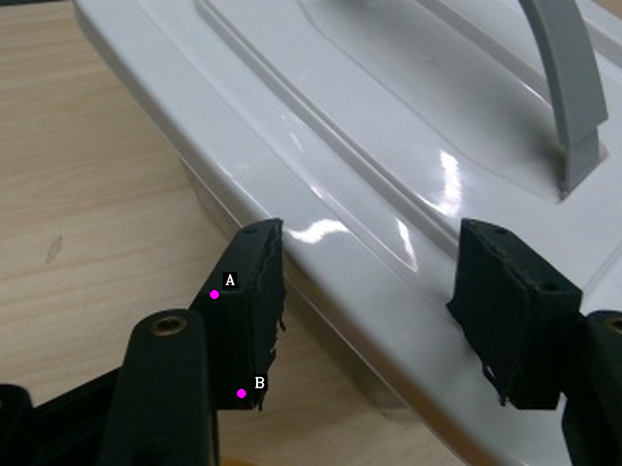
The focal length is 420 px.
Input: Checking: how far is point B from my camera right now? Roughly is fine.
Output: 3 inches
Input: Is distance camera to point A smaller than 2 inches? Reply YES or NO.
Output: NO
